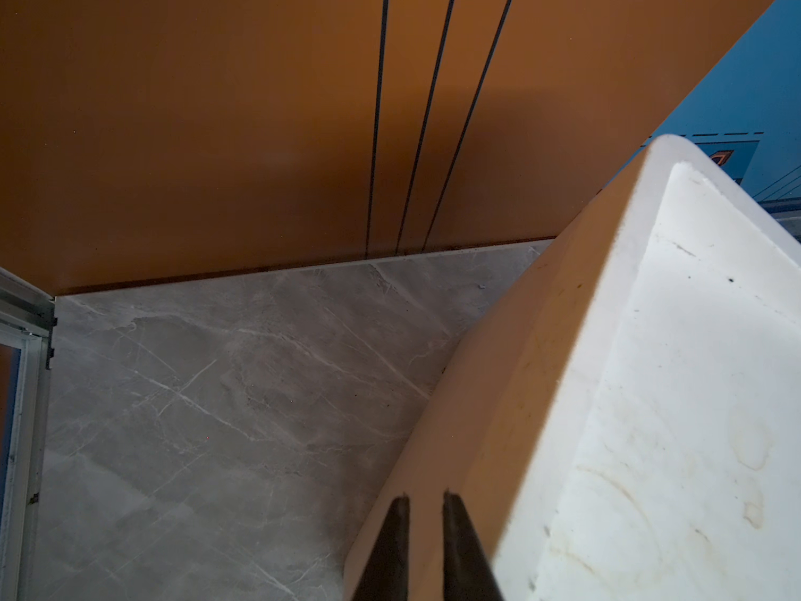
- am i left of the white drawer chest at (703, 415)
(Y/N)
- Y.
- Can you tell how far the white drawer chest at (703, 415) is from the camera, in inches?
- Approximately 5.8 inches.
